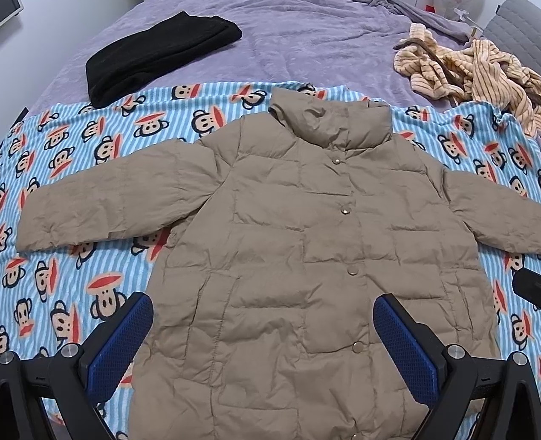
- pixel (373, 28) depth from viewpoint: 78.0cm.
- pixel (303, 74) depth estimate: 59.7cm.
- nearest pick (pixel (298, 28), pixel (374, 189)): Pixel (374, 189).
